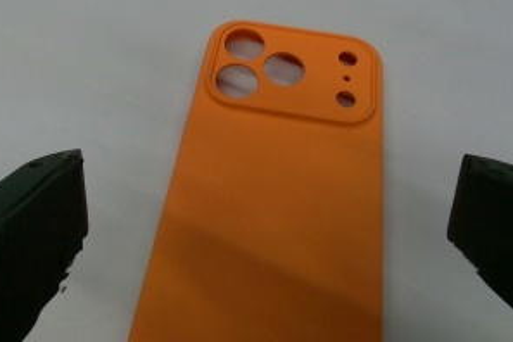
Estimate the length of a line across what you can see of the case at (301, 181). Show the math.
Physical size ~ 7.7 cm
Edge pixels: (171, 181), (382, 181)
Size in the image = 382 - 171 = 211 px
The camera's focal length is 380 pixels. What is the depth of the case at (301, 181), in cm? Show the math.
Depth = focal length * physical size / size in the image = 380 * 7.7 / 211 = 13.9 cm
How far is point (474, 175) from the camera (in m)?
0.081
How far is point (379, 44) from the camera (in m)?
0.173
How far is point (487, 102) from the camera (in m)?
0.158
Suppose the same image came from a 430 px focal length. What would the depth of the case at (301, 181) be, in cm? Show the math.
Depth = focal length * physical size / size in the image = 430 * 7.7 / 211 = 15.7 cm
